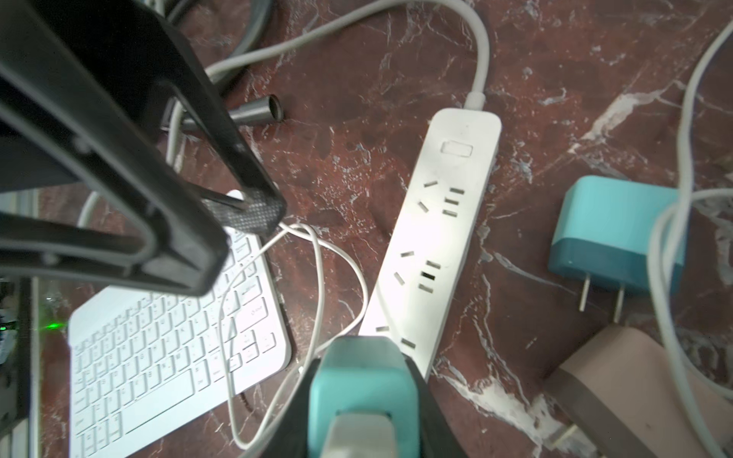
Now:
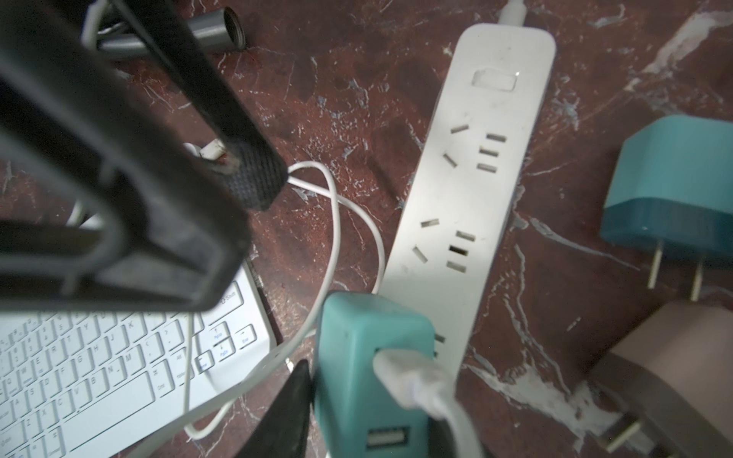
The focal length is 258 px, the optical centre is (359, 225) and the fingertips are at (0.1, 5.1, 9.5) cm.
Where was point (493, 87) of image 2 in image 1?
[455, 154]
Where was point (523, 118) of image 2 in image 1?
[477, 176]
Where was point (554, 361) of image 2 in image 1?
[515, 375]
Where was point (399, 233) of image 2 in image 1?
[384, 262]
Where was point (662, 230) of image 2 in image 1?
[584, 264]
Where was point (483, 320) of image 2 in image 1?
[456, 337]
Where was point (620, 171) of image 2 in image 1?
[562, 216]
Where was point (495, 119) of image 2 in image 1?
[457, 177]
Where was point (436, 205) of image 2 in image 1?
[412, 241]
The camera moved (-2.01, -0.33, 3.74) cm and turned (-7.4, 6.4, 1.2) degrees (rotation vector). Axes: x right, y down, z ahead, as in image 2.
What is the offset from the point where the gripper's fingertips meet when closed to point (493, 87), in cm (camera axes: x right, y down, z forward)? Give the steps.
In image 1: (455, 154)
Lens distortion: small
Without the rotation = (455, 154) rotated by (7.4, -6.4, -1.2) degrees = (425, 118)
Shift in x = 425 - 493 = -68 px
Pixels from centre = 425 - 359 = 66 px
Depth = (focal length · move right - pixels from centre · move ahead) / shift = (258 · (-2.01) - 66 · 3.74) / (-68) = (-518.58 - 246.84) / (-68) = -765.42 / (-68) = 11.3 cm
Right of the camera ≈ 5.9 cm
Down from the camera ≈ -5.6 cm
Offset = (right, down, depth) - fingertips = (5.9, -5.6, 11.3) - (0.1, 5.1, 9.5) = (5.8, -10.7, 1.8) cm
If I closed now, would that point be between the fingertips? no
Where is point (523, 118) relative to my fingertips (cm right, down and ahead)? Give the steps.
In image 1: (477, 176)
Lens distortion: small
Without the rotation = (477, 176) rotated by (7.4, -6.4, -1.2) degrees = (446, 141)
Shift in x = 446 - 523 = -77 px
Pixels from centre = 446 - 359 = 87 px
Depth = (focal length · move right - pixels from centre · move ahead) / shift = (258 · (-2.01) - 87 · 3.74) / (-77) = (-518.58 - 325.38) / (-77) = -843.96 / (-77) = 11.0 cm
Right of the camera ≈ 7.0 cm
Down from the camera ≈ -4.3 cm
Offset = (right, down, depth) - fingertips = (7.0, -4.3, 11.0) - (0.1, 5.1, 9.5) = (6.9, -9.4, 1.5) cm
If I closed now, would that point be between the fingertips? no
